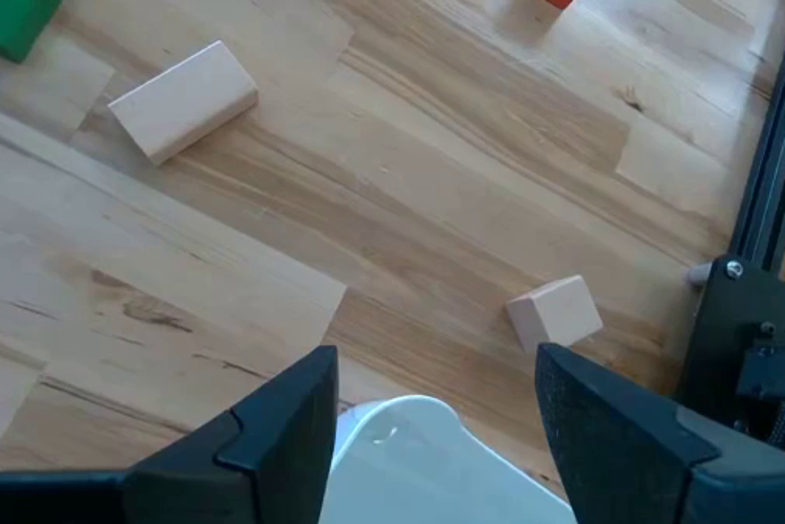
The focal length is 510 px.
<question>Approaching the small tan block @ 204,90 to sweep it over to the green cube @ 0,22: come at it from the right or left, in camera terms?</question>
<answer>right</answer>
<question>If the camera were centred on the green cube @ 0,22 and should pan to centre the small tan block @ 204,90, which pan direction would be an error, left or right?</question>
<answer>left</answer>
